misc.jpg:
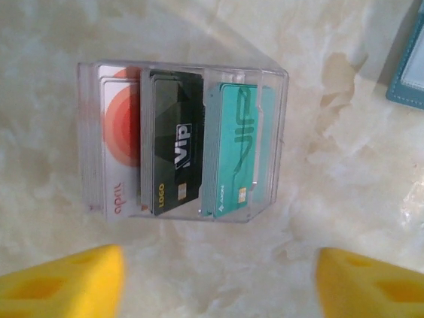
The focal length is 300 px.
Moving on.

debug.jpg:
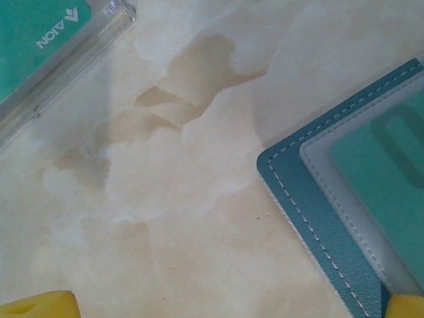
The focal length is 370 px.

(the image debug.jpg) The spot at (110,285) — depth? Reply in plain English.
It's 11.2 cm away.
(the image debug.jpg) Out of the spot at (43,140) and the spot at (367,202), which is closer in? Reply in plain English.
The spot at (367,202) sits closer.
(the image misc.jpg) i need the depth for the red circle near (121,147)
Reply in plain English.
18.0 cm or so.
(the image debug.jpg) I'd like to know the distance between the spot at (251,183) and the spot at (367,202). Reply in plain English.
Roughly 3.5 cm.
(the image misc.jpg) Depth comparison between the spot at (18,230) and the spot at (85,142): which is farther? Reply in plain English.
The spot at (18,230), it's more distant.
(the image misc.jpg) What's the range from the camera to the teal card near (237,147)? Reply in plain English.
Its depth is about 19.5 cm.
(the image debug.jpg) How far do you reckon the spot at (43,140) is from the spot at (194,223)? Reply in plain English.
Just about 6.5 cm.
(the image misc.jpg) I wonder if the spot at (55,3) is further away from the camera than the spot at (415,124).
yes
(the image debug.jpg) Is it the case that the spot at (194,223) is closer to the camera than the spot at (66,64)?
yes
